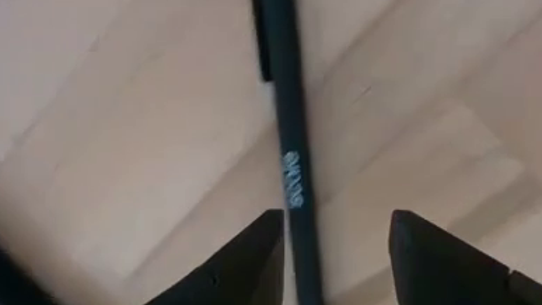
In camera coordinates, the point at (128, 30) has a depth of 148mm.
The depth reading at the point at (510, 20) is 130mm.
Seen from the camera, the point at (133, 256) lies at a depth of 166mm.
